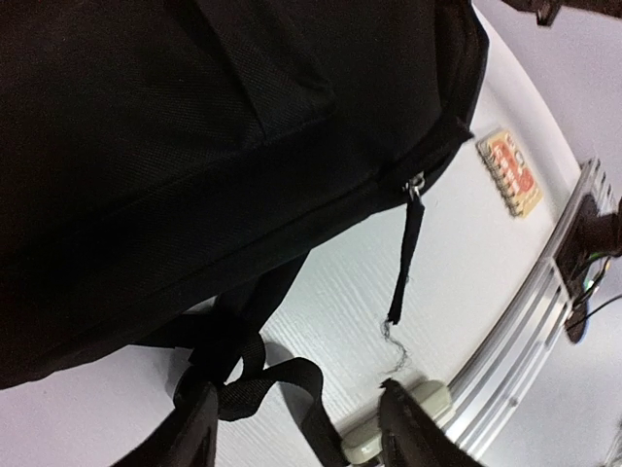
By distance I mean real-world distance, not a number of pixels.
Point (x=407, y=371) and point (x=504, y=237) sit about 19.5 cm from each other.
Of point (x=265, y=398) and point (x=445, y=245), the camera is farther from point (x=445, y=245).
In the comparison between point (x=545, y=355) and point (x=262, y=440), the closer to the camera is point (x=262, y=440).
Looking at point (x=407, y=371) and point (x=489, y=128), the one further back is point (x=489, y=128).
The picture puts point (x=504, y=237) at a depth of 33.5 cm.
